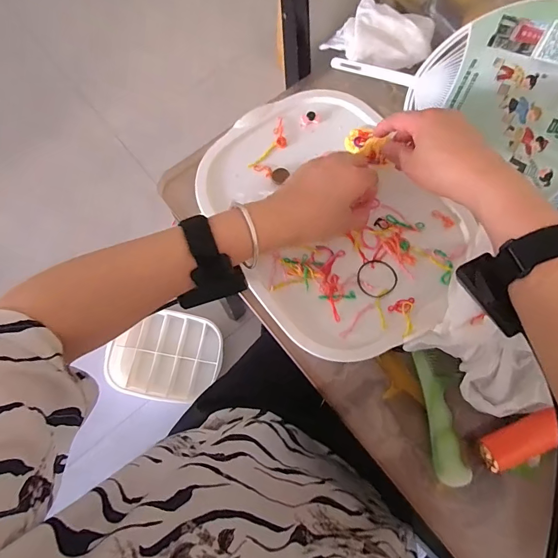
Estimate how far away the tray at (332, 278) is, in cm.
42.2
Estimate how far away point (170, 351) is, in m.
1.057
